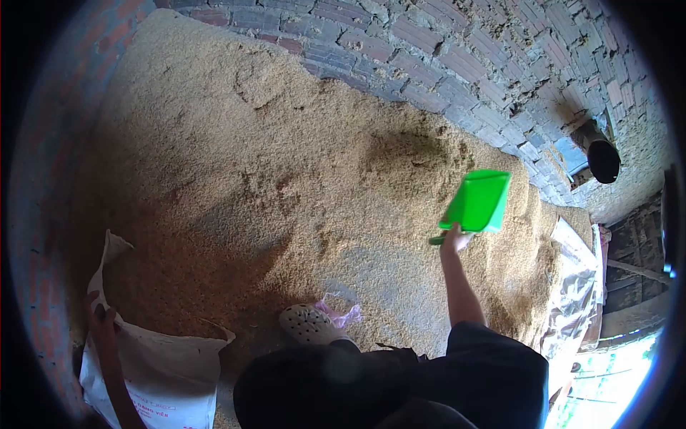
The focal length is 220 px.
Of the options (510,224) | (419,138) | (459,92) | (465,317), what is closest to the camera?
(465,317)

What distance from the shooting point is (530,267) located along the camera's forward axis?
1028 millimetres

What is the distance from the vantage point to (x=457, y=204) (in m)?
0.763

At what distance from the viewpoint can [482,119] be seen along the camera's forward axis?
2.346ft

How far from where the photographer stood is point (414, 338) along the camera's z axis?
0.703 m

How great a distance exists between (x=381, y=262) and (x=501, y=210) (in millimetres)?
460

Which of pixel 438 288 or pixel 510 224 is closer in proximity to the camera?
pixel 438 288

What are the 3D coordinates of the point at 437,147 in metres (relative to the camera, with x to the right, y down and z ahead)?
(0.395, -0.308, 0.838)

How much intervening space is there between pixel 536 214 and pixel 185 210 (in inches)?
70.96

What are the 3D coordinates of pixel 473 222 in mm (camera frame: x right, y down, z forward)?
(417, 11, 619)

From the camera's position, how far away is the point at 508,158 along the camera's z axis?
2.688 feet

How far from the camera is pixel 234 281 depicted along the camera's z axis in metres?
0.566

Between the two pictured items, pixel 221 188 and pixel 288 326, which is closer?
pixel 288 326

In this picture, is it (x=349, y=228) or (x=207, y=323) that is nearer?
(x=207, y=323)

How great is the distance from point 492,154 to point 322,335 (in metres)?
1.019

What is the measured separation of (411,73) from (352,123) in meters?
0.289

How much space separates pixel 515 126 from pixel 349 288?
37.79 inches

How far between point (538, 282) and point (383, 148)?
4.514ft

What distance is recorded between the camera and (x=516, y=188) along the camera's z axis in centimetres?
83.3

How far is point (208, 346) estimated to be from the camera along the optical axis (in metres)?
0.373

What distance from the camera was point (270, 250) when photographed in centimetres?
65.6

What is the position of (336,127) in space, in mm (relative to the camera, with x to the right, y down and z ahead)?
(-28, -335, 746)

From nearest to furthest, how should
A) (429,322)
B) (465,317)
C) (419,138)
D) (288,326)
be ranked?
(465,317), (288,326), (429,322), (419,138)
